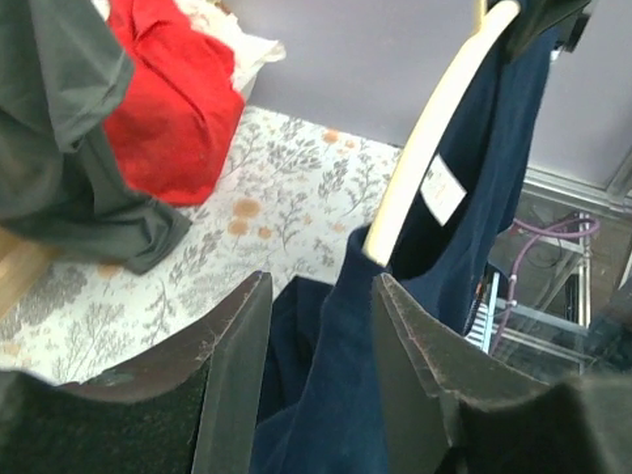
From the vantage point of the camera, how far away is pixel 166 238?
0.691 metres

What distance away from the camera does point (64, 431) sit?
0.043m

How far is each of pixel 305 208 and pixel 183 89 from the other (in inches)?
9.57

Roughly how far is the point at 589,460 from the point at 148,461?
0.044 m

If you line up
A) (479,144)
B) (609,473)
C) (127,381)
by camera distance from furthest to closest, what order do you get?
(479,144) → (127,381) → (609,473)

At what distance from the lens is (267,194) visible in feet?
2.560

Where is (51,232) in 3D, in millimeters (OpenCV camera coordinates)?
(-322, -6, 623)

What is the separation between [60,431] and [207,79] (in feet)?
2.472

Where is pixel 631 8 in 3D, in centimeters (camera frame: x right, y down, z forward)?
(43.3, -31.4, 67.0)

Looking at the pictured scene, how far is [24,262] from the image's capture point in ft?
2.015

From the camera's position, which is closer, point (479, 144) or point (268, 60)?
point (479, 144)

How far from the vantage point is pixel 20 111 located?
0.424 meters

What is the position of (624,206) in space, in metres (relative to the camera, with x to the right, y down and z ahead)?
(0.520, -0.052, 0.834)

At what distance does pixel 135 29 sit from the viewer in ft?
2.458

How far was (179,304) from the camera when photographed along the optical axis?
637mm

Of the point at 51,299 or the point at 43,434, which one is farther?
the point at 51,299

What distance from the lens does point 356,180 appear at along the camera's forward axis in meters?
0.819

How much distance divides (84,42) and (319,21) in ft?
1.747

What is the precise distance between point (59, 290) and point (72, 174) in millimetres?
157

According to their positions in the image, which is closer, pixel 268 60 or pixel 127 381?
pixel 127 381

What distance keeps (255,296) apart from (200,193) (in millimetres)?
649

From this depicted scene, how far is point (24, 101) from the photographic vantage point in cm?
41.9

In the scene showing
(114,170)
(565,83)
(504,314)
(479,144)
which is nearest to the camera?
(479,144)
